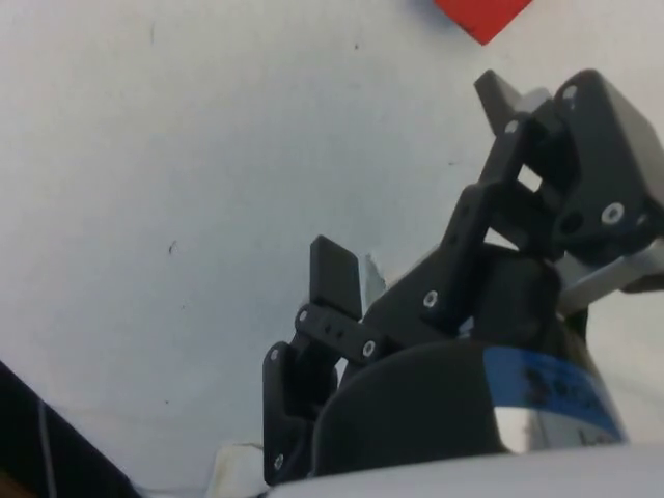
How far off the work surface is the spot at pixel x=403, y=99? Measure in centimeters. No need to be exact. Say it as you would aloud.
Zero centimetres.
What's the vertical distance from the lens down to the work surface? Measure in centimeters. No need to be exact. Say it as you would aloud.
Thirty-seven centimetres.
